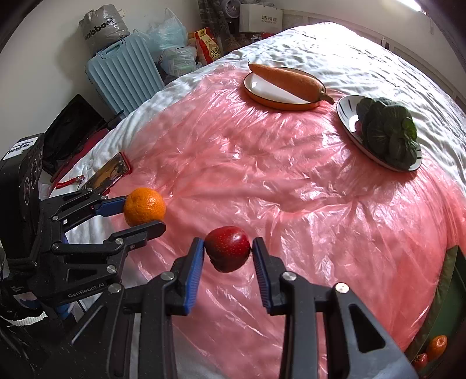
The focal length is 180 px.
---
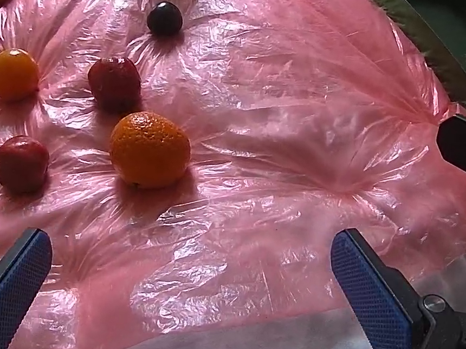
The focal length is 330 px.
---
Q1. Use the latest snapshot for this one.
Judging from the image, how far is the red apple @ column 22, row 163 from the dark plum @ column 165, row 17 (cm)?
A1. Estimated: 14.8 cm.

